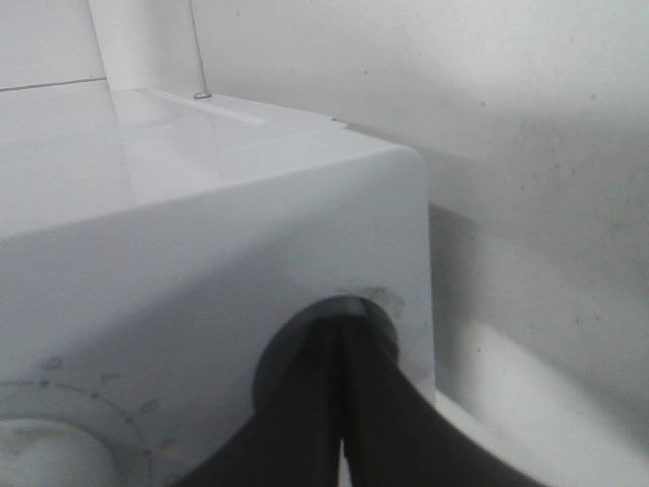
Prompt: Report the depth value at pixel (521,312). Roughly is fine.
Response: About 12 centimetres.

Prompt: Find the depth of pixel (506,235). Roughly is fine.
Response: Roughly 12 centimetres from the viewpoint.

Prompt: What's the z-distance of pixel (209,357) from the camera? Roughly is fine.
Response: Close to 9 centimetres.

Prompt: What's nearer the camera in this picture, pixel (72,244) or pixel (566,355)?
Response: That's pixel (72,244).

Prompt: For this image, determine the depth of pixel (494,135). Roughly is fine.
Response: Depth: 11 centimetres.

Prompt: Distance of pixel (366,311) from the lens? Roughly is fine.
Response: Its depth is about 11 centimetres.

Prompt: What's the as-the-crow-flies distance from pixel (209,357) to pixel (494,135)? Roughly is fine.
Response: About 8 centimetres, straight-line.

